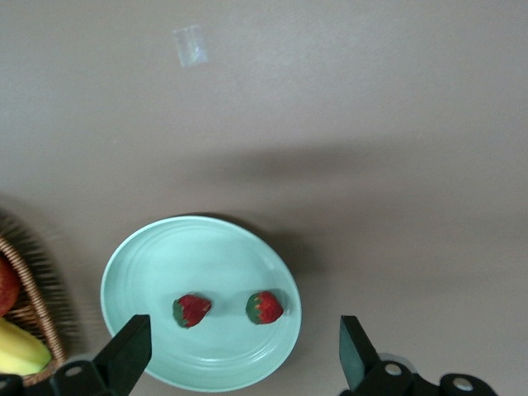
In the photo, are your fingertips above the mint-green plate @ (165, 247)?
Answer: no
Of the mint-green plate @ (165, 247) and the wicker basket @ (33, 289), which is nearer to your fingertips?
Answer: mint-green plate
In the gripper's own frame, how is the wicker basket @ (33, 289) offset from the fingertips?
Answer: 21.5 cm to the left / 3.6 cm down / 13.9 cm forward
